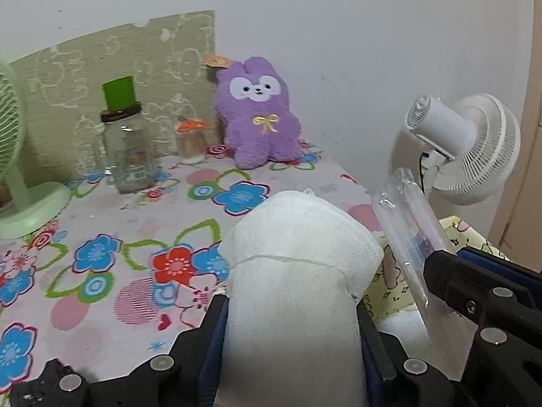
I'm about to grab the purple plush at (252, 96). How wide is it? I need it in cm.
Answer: 11.7
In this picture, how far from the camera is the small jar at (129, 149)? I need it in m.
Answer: 0.449
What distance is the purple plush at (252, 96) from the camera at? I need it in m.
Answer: 0.515
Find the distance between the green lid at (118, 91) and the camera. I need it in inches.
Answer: 16.0
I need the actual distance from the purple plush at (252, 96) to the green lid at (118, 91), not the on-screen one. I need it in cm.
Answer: 22.7
